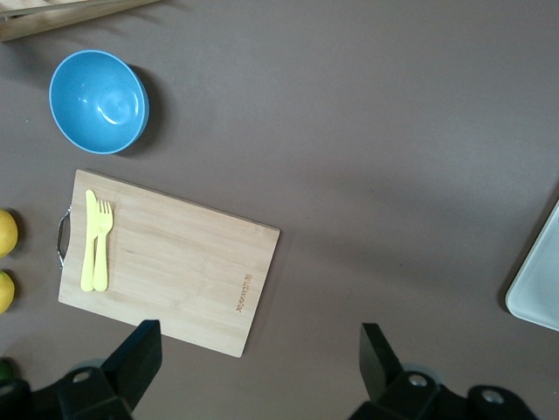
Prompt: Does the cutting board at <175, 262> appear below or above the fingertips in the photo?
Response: above

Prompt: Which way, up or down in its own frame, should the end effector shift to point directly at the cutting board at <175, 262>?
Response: down

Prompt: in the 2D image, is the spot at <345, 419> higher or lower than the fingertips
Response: lower

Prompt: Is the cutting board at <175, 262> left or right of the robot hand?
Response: left

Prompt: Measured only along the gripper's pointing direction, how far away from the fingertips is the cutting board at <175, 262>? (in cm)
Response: 37.9 centimetres

